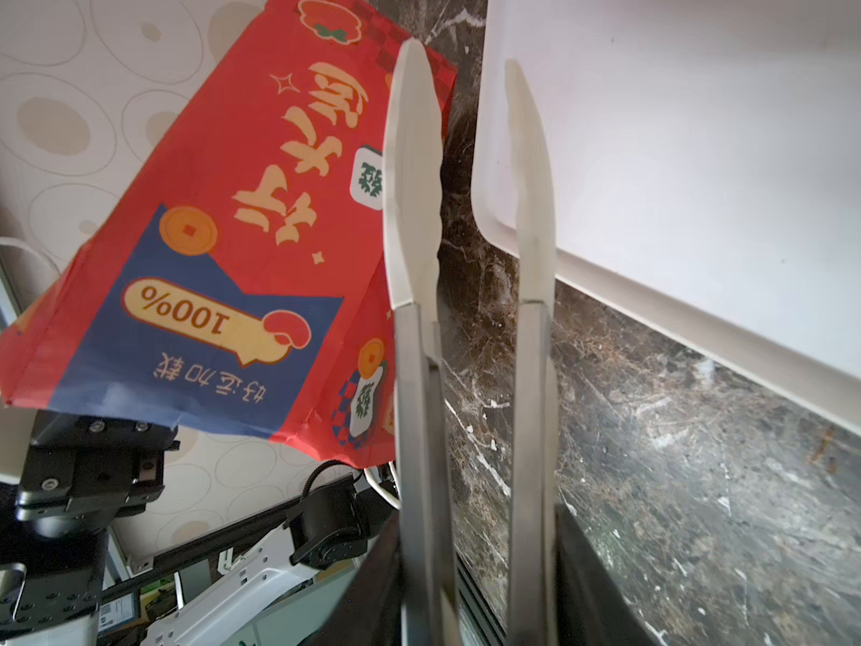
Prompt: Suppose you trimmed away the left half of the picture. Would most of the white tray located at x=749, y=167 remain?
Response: yes

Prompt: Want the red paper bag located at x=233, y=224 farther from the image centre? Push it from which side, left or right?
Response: right

